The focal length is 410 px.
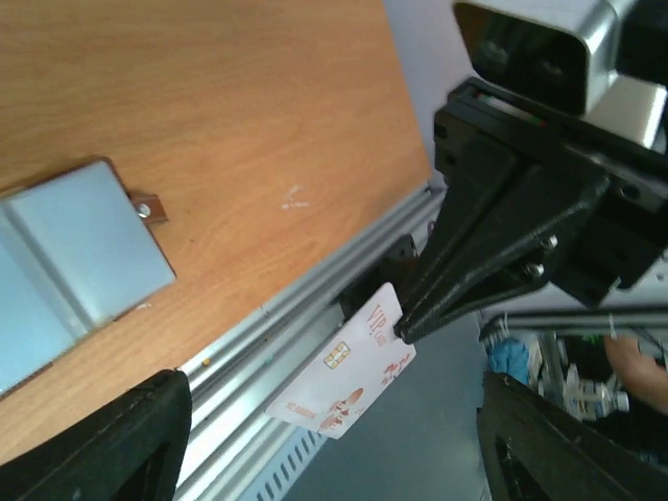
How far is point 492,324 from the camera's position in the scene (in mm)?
812

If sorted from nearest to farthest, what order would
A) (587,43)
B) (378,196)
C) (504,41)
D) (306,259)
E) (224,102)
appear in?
(587,43) → (504,41) → (224,102) → (306,259) → (378,196)

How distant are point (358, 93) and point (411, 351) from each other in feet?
1.551

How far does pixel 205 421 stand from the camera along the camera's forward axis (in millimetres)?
333

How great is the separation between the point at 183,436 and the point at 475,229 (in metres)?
0.115

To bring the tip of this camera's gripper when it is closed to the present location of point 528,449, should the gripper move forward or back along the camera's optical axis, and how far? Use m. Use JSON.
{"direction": "back", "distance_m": 0.024}

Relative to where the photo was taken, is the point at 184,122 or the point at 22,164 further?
the point at 184,122

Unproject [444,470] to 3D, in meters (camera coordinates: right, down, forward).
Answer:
(0.177, 0.347, 0.631)

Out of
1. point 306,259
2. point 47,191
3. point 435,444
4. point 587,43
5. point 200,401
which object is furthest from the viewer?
point 435,444

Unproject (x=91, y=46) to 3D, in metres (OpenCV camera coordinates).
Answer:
(-0.173, -0.145, 0.292)

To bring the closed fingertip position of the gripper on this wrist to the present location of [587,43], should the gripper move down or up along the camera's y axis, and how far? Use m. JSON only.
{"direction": "up", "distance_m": 0.084}

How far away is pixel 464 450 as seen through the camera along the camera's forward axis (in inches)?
27.43

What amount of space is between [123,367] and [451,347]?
0.549 m

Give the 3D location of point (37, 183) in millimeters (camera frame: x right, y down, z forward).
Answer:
(-185, -41, 256)

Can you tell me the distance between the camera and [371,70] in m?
0.602

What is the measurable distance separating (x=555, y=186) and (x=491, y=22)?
5.8 centimetres

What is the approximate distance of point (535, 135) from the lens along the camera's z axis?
0.500ft

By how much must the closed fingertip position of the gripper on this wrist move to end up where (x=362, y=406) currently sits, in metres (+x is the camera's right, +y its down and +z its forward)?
(0.013, 0.034, 0.079)

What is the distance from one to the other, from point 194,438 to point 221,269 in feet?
0.452

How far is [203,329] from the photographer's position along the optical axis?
33.8cm

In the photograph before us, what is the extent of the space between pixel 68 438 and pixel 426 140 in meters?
0.734

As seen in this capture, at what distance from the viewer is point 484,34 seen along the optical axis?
124 mm

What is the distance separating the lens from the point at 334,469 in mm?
438

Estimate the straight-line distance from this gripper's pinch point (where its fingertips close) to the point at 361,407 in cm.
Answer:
8.7

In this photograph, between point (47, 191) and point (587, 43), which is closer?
point (587, 43)

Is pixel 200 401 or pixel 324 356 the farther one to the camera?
pixel 200 401

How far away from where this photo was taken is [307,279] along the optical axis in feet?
1.467
